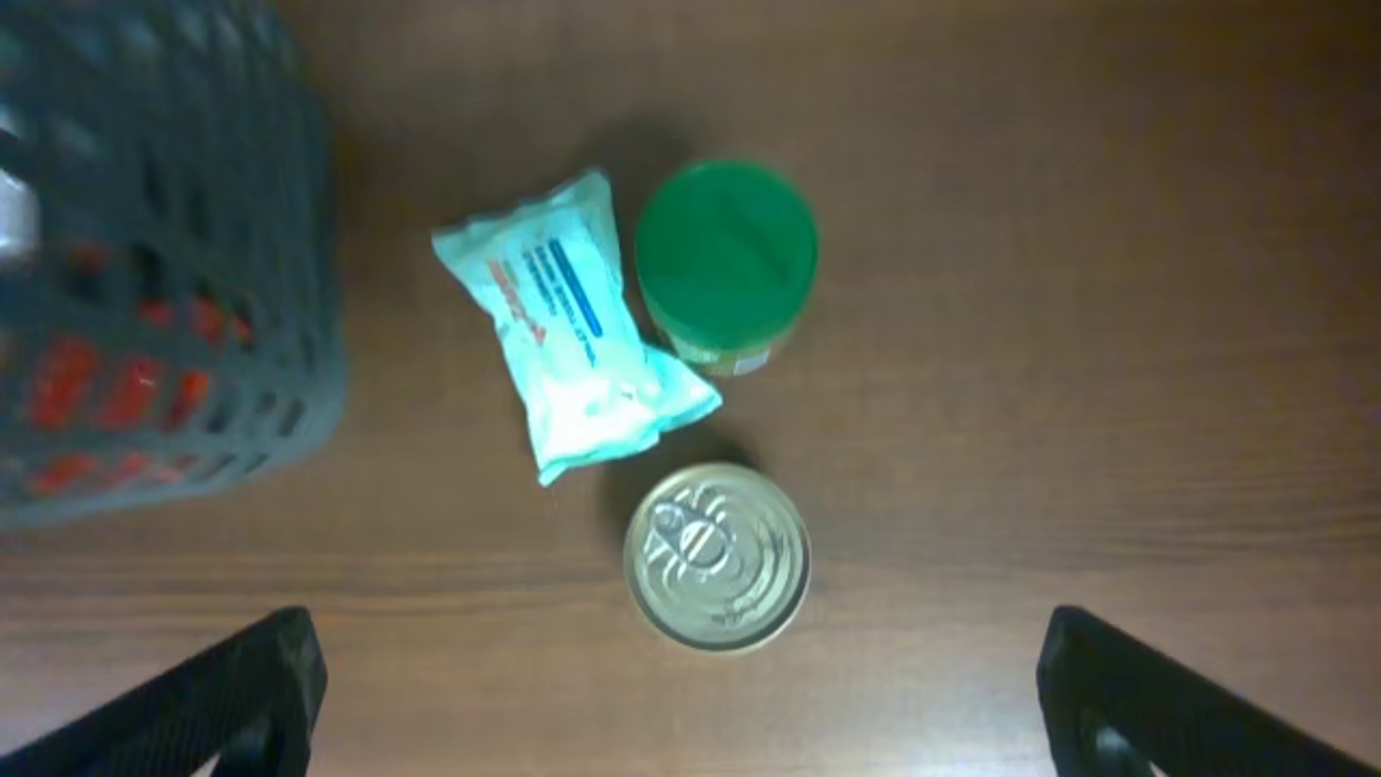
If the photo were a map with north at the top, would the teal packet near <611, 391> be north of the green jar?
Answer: No.
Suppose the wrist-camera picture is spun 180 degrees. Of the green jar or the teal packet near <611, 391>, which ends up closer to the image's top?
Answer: The teal packet.
